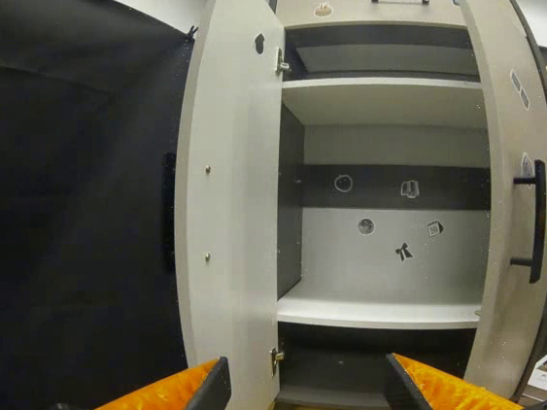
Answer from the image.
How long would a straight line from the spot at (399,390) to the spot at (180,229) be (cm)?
22.4
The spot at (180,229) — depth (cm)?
27.1
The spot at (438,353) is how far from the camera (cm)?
60.3
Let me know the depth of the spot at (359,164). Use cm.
71.5
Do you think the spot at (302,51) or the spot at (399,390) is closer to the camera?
spot at (399,390)
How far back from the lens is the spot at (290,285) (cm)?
66.7
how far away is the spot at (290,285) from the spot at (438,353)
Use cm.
41.6
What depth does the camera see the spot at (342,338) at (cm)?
71.4
